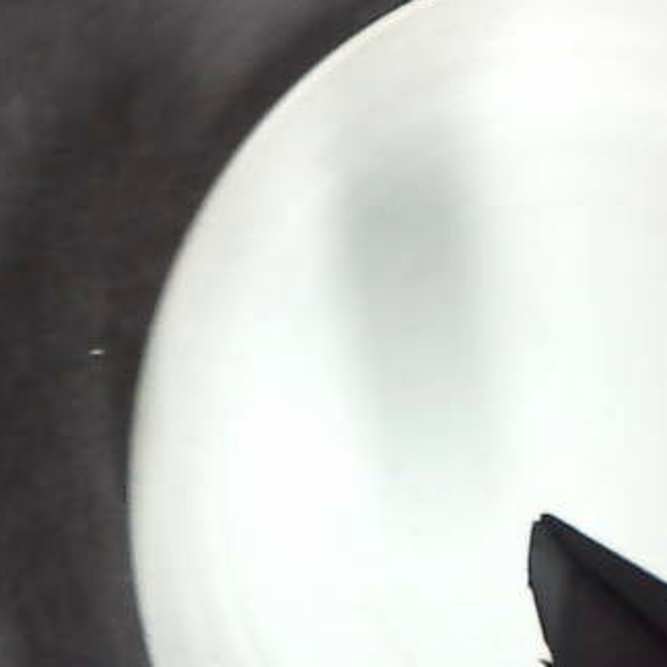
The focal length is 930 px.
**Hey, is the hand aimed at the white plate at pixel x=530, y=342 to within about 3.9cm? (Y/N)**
N.

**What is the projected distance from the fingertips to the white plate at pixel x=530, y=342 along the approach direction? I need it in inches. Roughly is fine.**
3in.

